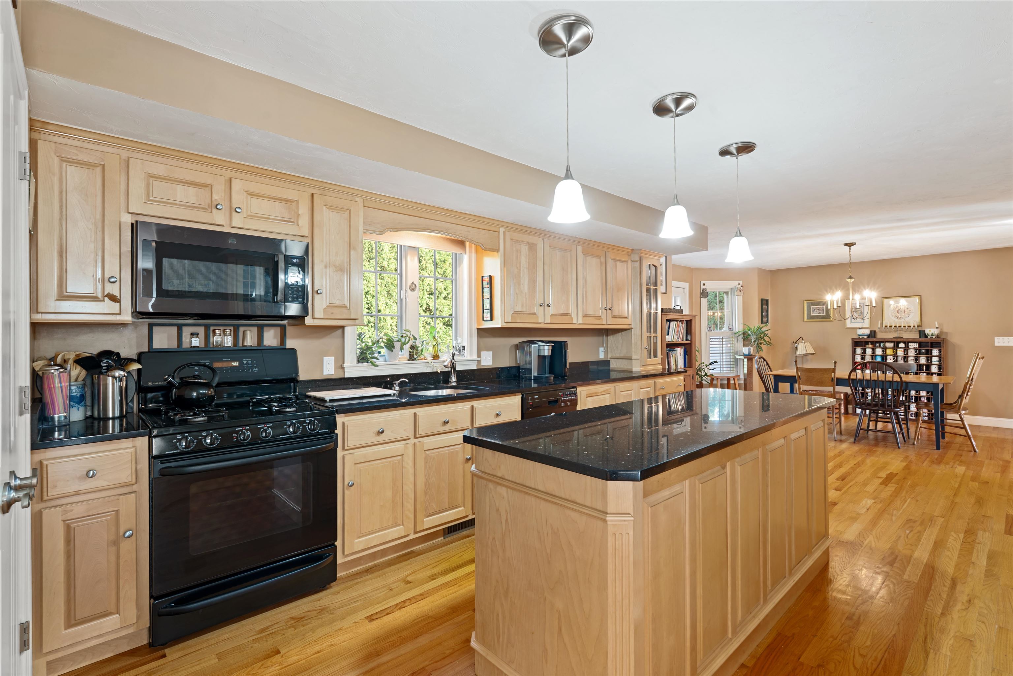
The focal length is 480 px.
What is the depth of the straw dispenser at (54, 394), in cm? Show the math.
Opposite edges: (54, 363), (54, 425)
Real span: about 25.3 cm
Span in pixels = 425 - 363 = 62 px
Distance = focal length * real span / span in pixels = 480 * 25.3 / 62 = 195.9 cm
